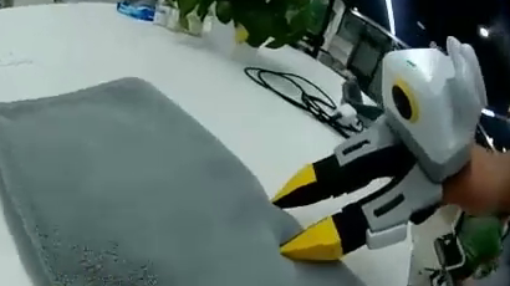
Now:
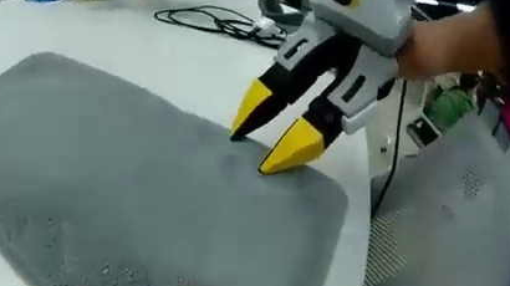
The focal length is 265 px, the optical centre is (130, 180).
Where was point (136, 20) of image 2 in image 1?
[222, 67]
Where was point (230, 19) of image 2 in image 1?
[316, 96]
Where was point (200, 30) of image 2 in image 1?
[286, 100]
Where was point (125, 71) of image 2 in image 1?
[213, 127]
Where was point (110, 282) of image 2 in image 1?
out of view
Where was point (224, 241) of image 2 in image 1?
out of view
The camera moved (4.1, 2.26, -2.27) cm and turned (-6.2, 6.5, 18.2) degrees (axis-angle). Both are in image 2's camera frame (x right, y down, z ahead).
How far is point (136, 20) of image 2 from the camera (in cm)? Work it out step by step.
Same point in image 1: (222, 67)
Lens distortion: too large to triangulate
Estimated depth ≈ 48.5 cm
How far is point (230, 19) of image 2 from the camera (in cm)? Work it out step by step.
Same point in image 1: (316, 96)
Lens distortion: too large to triangulate
Estimated depth ≈ 55.6 cm
